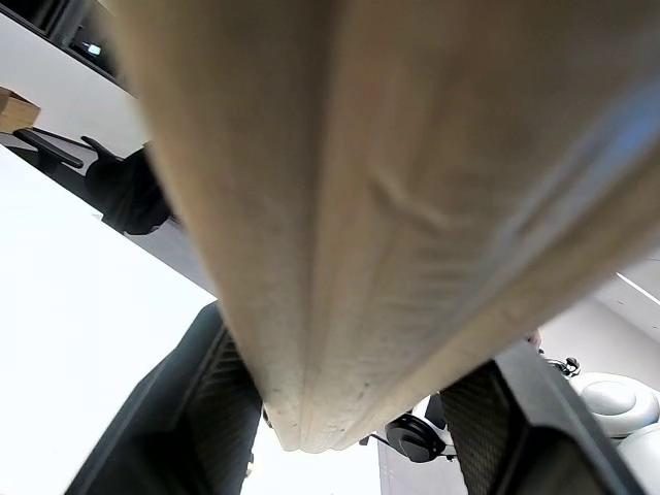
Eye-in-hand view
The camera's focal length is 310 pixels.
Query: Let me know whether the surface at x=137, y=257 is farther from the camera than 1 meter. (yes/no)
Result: no
